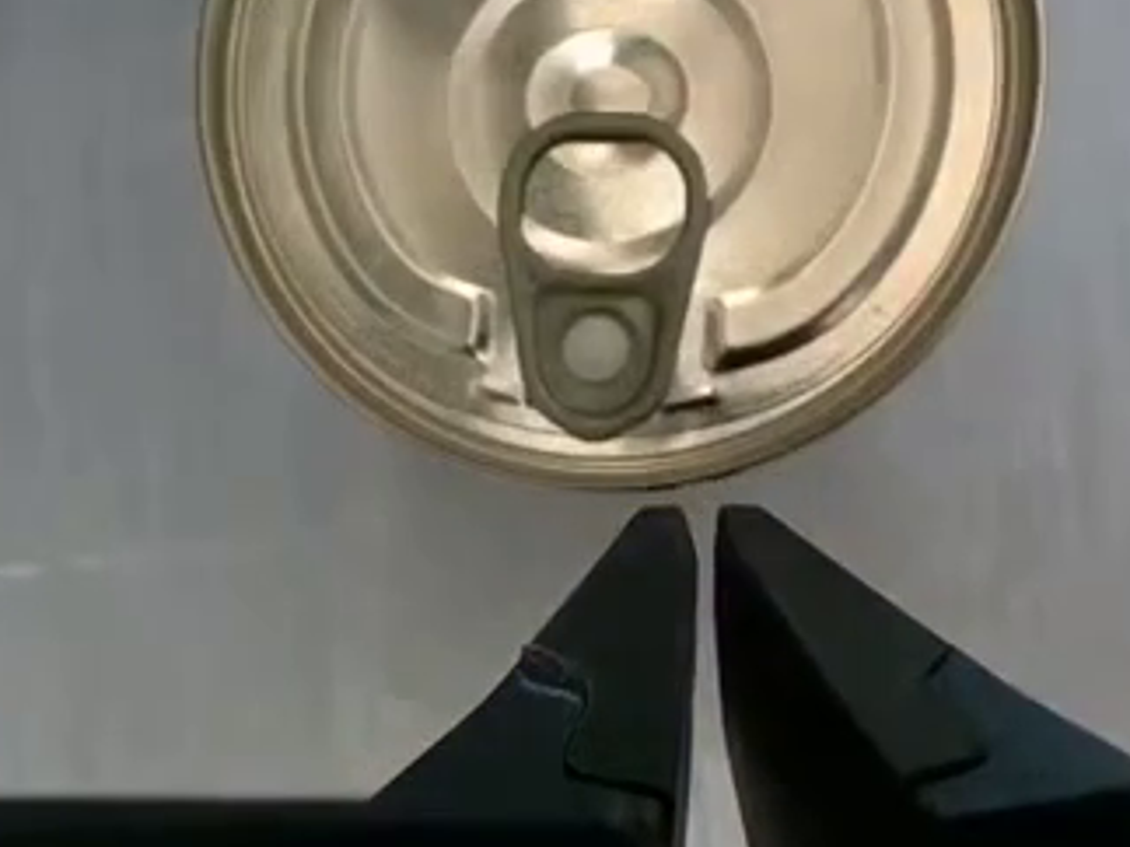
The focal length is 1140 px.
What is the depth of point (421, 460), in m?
0.164
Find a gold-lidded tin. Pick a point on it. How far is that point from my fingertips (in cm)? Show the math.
Where the fingertips would meet: pixel (735, 572), depth ≈ 10.9 cm
Gold-lidded tin: pixel (624, 26), depth ≈ 10.5 cm
Ahead = object depth - fingertip depth = 10.5 - 10.9 = -0.4 cm
Right of the fingertips ≈ -1.1 cm
Down from the fingertips ≈ -5.1 cm
Straight-line distance = sqrt(ahead^2 + right^2 + down^2) = sqrt((-0.4)^2 + (-1.1)^2 + (-5.1)^2) = 5.2 cm
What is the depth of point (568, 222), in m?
0.103
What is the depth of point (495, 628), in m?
0.162
